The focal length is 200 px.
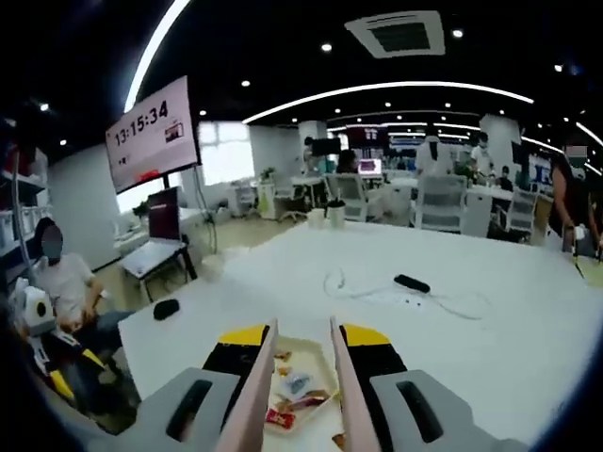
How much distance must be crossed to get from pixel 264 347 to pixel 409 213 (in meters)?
2.734

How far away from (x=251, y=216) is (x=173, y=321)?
174.75 inches

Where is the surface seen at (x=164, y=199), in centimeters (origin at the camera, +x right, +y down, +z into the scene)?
(-62.6, -15.4, 72.4)

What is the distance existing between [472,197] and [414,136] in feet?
13.503

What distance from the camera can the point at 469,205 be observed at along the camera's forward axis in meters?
1.844

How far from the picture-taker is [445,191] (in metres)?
1.401

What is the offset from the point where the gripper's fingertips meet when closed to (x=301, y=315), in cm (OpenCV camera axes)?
(-2.0, 15.0, 34.2)

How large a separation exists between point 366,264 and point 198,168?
15.798ft

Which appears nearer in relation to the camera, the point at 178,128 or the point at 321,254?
the point at 178,128

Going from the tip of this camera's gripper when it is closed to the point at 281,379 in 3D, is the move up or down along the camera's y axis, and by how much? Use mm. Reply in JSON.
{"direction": "down", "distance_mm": 211}

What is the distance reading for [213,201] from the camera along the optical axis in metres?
4.616

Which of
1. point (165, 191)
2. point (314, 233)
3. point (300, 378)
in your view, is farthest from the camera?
point (314, 233)

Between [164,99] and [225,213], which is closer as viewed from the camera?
[164,99]

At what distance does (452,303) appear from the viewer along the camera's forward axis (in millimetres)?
399

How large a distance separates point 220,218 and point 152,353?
443.9 centimetres

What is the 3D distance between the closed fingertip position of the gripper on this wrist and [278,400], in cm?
26.2

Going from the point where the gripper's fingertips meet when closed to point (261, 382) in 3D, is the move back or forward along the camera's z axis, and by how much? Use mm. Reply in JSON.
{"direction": "back", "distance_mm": 72}

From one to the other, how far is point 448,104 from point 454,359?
568.7 cm

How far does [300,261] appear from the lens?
0.748 metres

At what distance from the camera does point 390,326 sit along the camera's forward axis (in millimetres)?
390

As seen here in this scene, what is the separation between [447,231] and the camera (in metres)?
1.472

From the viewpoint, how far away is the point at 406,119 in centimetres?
474.0

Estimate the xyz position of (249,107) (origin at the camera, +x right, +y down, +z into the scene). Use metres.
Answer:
(-1.366, -3.112, 4.090)

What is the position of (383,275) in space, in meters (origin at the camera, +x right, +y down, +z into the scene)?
(0.252, 0.133, 0.590)

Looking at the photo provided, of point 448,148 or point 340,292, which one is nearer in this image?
point 340,292

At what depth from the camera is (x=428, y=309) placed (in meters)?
0.408

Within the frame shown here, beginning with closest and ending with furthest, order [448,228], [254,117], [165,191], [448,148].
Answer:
[165,191] → [448,228] → [448,148] → [254,117]
